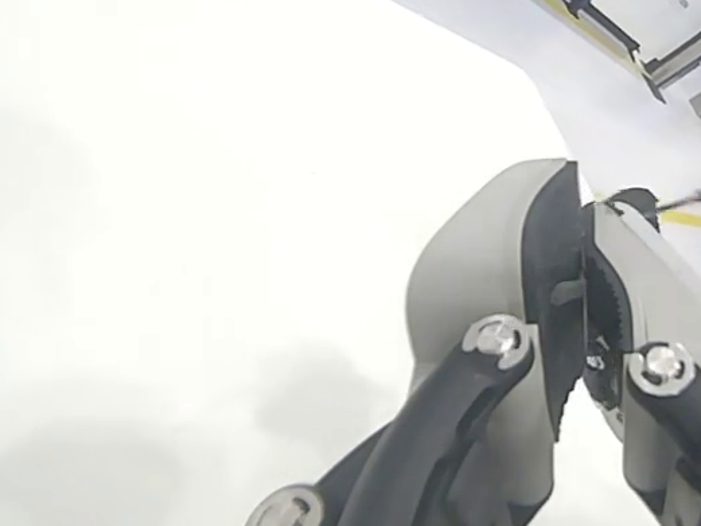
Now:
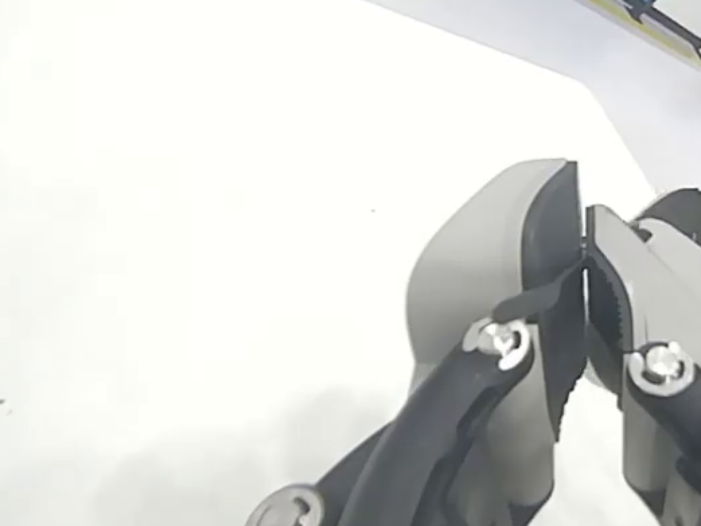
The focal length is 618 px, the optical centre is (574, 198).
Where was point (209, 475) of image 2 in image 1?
[135, 427]
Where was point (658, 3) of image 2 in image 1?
[596, 0]
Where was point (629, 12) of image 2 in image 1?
[566, 6]
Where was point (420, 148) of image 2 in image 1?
[362, 114]
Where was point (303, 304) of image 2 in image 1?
[238, 260]
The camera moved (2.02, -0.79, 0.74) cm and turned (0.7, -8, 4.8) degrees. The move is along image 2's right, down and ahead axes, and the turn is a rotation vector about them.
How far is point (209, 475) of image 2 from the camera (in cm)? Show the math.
Same point in image 1: (135, 427)
Lens distortion: too large to triangulate
Depth: about 23.9 cm
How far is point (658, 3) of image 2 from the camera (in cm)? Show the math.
Same point in image 1: (596, 0)
Lens distortion: small
With the camera's turn undone = (596, 0) rotated by (-0.7, 8, -4.8) degrees = (666, 1)
Disparity in x = 666 - 658 = 8 px, too small to triangulate
Depth: about 297.0 cm
